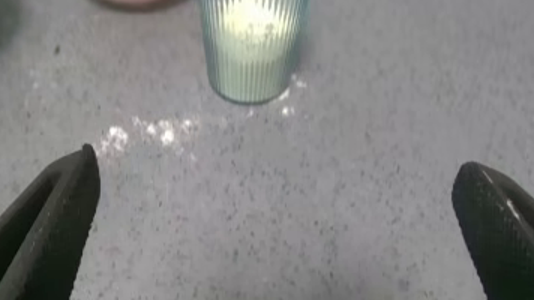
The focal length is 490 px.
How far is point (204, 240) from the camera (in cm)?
33.7
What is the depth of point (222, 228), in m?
0.34
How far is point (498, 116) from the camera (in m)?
0.40
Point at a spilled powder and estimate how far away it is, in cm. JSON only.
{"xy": [152, 134], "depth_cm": 38.9}
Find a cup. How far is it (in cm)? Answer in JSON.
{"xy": [254, 17], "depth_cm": 33.2}
